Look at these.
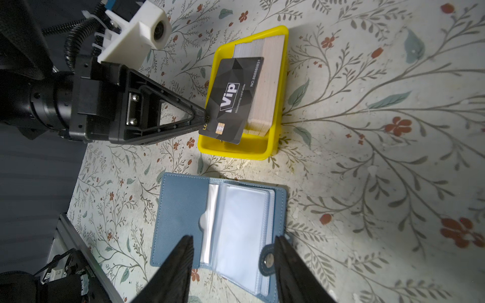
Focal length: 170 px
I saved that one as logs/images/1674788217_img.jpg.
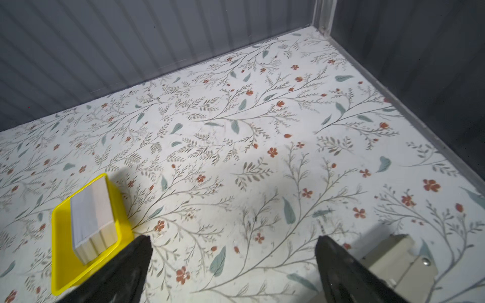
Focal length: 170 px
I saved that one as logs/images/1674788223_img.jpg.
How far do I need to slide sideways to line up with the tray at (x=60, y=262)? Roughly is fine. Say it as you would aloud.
Twenty-four centimetres to the left
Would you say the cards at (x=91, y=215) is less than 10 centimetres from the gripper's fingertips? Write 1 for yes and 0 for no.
0
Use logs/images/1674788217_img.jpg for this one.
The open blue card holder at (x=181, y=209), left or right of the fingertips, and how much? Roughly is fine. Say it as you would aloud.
Six centimetres to the left
